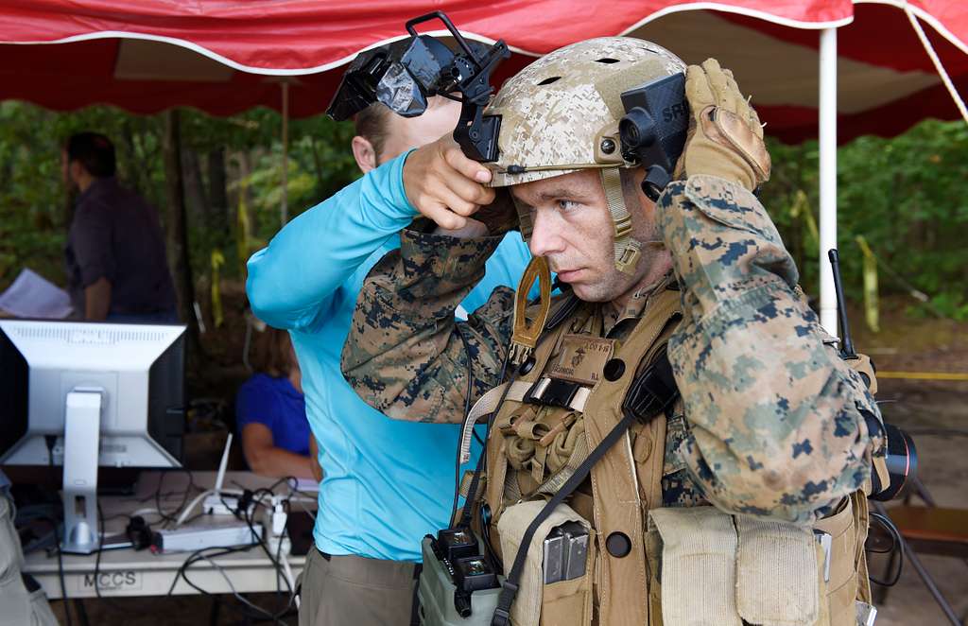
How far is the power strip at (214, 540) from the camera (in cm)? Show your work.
Opposite edges: (158, 543), (259, 536)
Actual span ~ 31.5 cm
Span in the image = sqrt((259 - 158)**2 + (543 - 536)**2) = 101 px
Focal length ~ 890 px
Depth = focal length * actual span / span in the image = 890 * 31.5 / 101 = 277.6 cm
